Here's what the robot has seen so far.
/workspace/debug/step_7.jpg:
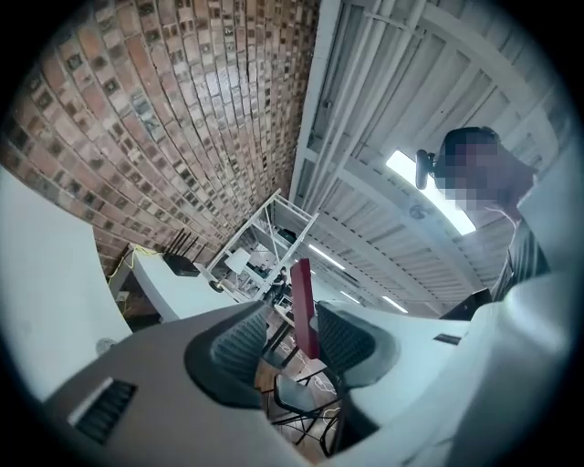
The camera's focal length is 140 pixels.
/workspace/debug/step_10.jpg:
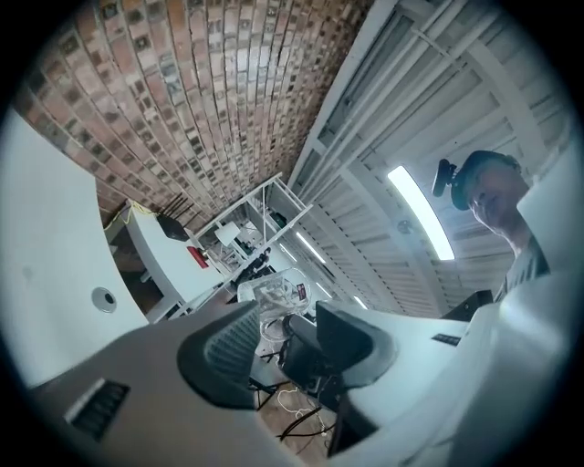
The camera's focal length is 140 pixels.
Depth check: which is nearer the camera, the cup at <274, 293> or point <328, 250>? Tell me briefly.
Closer: the cup at <274, 293>

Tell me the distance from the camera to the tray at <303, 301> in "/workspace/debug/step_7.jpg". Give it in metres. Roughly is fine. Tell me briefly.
Approximately 0.26 meters.

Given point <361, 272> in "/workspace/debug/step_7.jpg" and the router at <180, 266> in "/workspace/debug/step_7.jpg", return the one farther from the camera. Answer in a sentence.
My answer is point <361, 272> in "/workspace/debug/step_7.jpg".

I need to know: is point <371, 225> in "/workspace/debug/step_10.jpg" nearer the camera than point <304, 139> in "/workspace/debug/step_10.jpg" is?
Nope.

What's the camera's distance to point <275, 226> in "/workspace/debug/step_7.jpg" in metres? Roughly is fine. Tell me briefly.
Depth: 2.53 meters.

